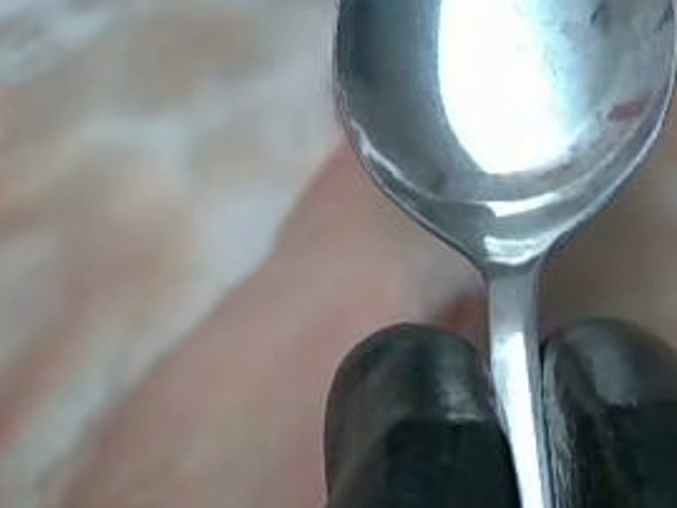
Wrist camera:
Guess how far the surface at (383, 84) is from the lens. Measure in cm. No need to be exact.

13 cm.

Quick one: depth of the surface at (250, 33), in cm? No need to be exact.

I'd estimate 20 cm.

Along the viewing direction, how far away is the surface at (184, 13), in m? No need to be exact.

0.21 m.

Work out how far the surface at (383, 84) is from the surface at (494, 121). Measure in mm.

16 mm or so.

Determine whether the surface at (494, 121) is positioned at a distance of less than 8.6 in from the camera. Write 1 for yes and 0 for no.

1

